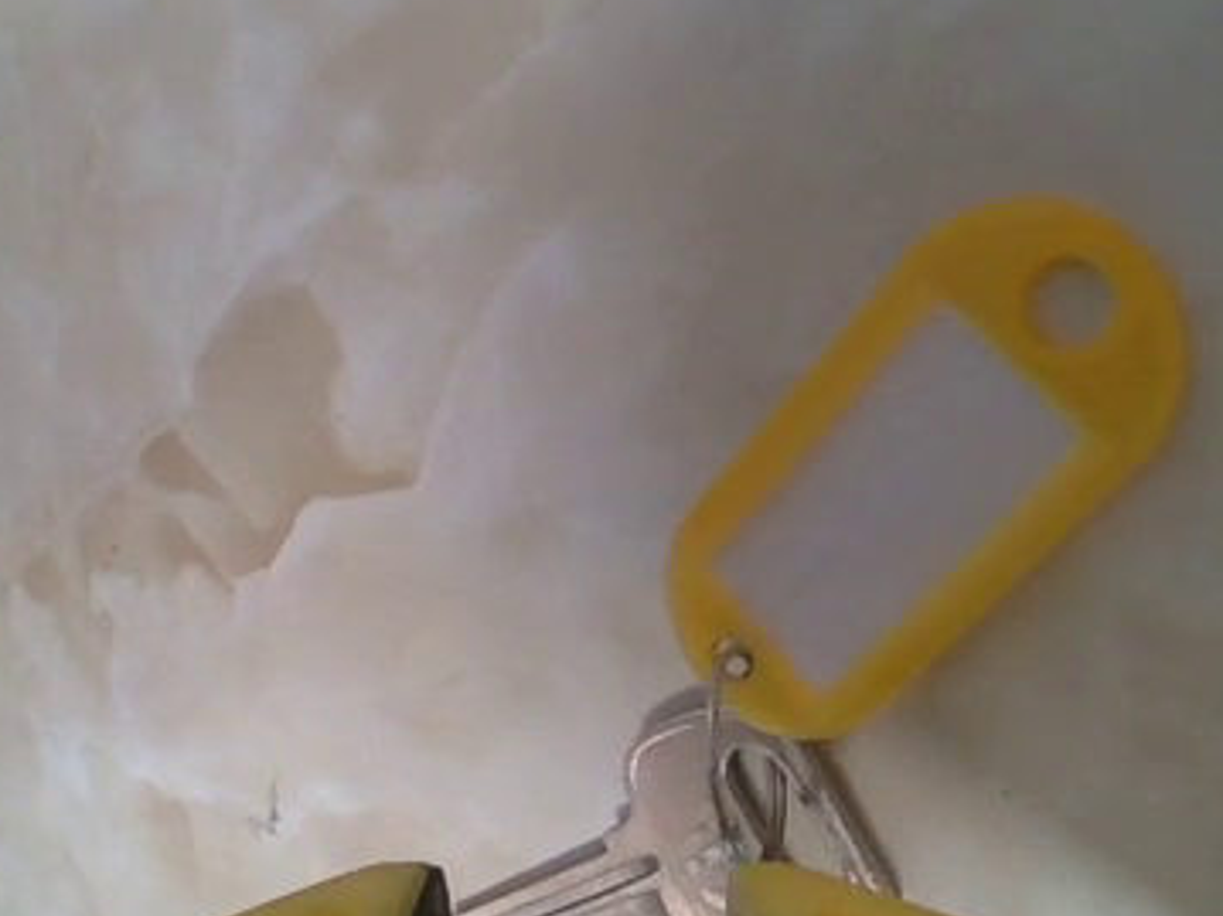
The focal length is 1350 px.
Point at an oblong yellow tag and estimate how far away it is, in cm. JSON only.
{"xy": [935, 461], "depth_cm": 10.1}
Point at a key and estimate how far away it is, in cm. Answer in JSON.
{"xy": [642, 863], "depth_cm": 12.4}
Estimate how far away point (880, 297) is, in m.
0.101
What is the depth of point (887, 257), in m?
0.101
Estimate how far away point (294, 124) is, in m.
0.138
